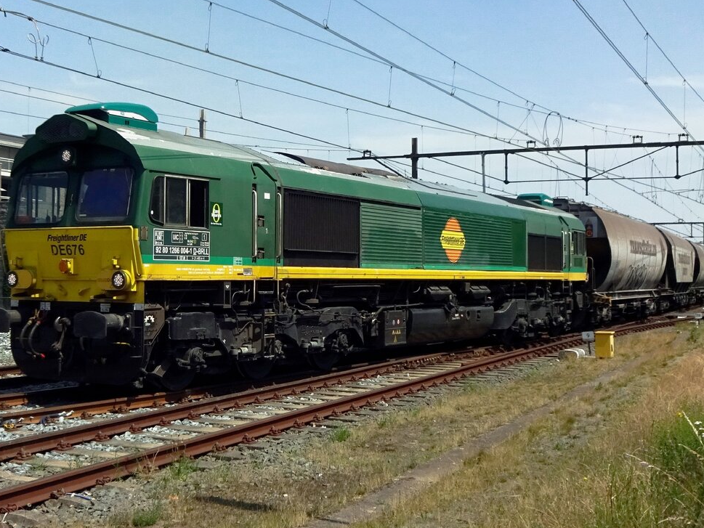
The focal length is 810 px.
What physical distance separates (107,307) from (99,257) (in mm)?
703

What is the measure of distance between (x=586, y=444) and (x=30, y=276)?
7.94 m

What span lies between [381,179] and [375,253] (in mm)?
1897

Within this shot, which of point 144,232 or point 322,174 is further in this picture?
point 322,174

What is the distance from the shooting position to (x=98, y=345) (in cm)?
1107

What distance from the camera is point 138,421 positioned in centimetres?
1002

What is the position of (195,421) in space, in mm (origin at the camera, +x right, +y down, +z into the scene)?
(-2048, 2057, 10535)

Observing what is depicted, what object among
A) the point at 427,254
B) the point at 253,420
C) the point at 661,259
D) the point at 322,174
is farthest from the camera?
the point at 661,259

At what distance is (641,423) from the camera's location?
30.0ft

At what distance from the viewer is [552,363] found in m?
18.3

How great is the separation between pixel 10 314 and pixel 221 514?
6.25m

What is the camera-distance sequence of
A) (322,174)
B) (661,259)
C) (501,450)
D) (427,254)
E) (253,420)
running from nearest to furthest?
(501,450), (253,420), (322,174), (427,254), (661,259)

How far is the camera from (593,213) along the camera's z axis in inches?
1109

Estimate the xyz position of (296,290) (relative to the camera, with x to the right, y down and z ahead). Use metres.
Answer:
(-0.94, 0.46, 13.78)

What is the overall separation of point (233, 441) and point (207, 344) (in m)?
2.94

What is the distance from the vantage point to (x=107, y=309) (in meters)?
11.0

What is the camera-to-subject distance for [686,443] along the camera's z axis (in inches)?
261

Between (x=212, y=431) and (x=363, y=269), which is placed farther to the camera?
(x=363, y=269)

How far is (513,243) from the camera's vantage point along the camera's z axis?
814 inches

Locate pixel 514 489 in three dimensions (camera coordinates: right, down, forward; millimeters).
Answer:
(1421, 1977, 7197)

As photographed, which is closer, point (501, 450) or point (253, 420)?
point (501, 450)

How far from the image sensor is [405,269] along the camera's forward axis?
1643 centimetres

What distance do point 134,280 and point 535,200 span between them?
17.4 m
